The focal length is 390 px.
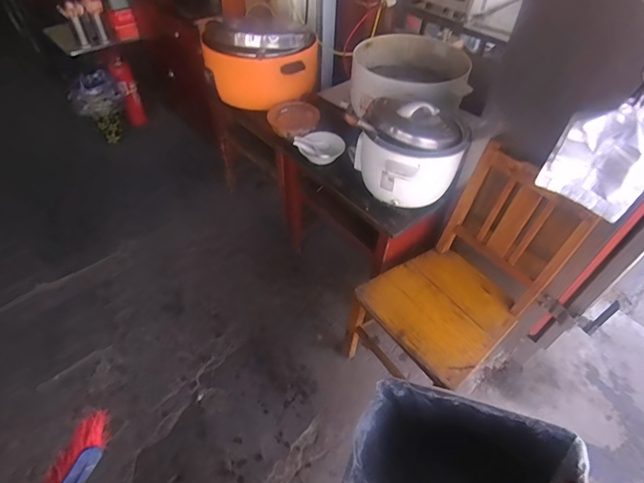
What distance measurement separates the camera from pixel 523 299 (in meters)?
1.12

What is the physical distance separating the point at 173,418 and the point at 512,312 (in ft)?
3.67

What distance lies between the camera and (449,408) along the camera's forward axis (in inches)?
30.14

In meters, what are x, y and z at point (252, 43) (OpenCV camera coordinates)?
(-0.245, -0.702, 1.368)

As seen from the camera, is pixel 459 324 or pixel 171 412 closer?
pixel 459 324

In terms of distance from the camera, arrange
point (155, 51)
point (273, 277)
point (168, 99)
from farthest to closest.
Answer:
point (168, 99) → point (155, 51) → point (273, 277)

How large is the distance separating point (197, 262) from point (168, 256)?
0.15 meters

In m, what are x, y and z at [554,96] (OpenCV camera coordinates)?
(0.626, -0.389, 1.039)

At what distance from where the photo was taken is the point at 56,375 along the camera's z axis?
1.31 metres

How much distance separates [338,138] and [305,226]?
0.51 metres

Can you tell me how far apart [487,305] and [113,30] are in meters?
2.30

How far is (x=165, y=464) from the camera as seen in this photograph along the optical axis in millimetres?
1167

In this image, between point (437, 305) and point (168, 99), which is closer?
point (437, 305)

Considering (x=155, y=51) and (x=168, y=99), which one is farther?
(x=168, y=99)

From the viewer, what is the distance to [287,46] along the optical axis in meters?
1.43

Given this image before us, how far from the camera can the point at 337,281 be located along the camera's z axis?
5.167ft

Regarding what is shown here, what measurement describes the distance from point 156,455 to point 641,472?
1521 mm

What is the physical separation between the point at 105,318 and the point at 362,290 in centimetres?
100.6

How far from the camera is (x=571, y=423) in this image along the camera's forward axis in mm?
1316

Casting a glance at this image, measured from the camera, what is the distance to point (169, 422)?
1243 mm

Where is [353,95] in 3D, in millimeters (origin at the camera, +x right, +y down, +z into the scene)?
(122, -564, 1491)

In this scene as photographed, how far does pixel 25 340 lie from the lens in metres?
1.31

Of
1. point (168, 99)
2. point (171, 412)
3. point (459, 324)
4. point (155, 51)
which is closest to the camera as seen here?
point (459, 324)
